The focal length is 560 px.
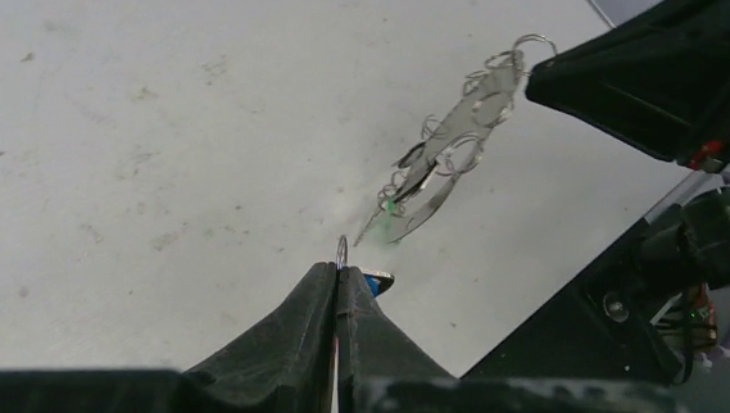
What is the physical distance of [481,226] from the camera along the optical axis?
1.779 feet

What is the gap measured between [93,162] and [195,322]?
0.499 ft

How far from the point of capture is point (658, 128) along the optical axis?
0.880 ft

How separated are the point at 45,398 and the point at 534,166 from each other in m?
0.60

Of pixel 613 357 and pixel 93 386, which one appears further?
pixel 613 357

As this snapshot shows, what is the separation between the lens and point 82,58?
466 millimetres

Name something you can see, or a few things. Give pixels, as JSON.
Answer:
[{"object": "keyring", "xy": [454, 145]}, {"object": "blue cap", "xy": [373, 281]}]

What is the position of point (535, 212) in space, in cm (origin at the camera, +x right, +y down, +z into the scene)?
(17.6, 0.6, 57.4)

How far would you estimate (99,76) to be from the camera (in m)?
0.47

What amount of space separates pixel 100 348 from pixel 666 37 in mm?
390

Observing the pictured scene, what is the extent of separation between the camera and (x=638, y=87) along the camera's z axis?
25.9 centimetres

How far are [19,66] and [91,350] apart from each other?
241 millimetres

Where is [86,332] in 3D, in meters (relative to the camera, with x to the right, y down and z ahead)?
(-0.196, 0.089, 0.386)

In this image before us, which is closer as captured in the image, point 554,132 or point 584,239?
point 584,239

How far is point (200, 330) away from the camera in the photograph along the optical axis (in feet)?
1.36

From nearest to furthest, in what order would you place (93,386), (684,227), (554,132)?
(93,386) → (684,227) → (554,132)

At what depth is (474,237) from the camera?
1.750 ft

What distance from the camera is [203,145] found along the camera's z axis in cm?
47.3
